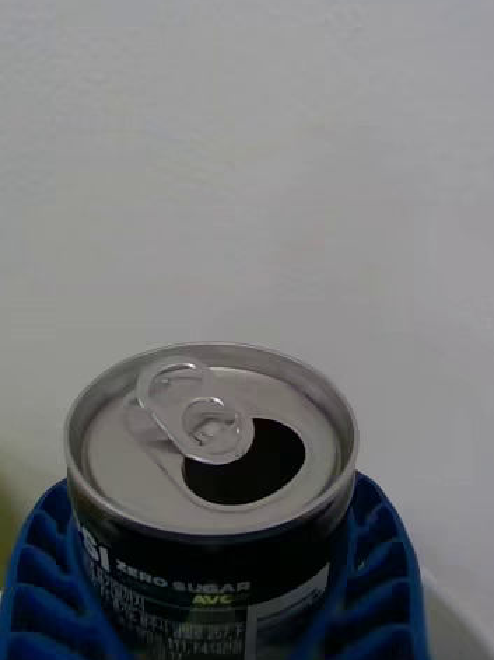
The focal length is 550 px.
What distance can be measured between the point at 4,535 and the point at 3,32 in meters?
0.275

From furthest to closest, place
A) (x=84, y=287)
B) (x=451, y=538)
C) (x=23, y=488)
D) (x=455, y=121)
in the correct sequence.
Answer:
(x=23, y=488) → (x=451, y=538) → (x=84, y=287) → (x=455, y=121)

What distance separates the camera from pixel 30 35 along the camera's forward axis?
7.28 inches

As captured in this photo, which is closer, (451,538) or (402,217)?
(402,217)

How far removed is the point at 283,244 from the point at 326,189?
0.99 inches

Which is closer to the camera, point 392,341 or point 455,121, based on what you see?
point 455,121

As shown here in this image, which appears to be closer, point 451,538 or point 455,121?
point 455,121

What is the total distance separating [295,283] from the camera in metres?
0.207

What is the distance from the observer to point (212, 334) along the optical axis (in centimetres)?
22.5

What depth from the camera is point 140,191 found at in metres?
0.202

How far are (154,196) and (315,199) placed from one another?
0.059 meters

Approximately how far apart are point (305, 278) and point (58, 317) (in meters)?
0.109

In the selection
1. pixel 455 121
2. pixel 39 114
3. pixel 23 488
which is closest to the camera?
pixel 455 121

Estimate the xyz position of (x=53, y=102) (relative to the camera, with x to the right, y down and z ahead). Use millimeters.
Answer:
(-71, -84, 194)

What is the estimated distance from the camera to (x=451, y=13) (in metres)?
0.161

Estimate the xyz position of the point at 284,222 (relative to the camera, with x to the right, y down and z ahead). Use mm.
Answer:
(13, -39, 197)

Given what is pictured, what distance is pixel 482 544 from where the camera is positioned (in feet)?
0.838

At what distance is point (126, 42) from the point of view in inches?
7.12

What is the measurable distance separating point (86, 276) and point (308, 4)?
0.130 metres

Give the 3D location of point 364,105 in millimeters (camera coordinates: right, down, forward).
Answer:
(38, -72, 176)

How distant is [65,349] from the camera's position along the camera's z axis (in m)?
0.243

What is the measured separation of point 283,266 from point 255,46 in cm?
7.6

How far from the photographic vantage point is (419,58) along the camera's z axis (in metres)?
0.168
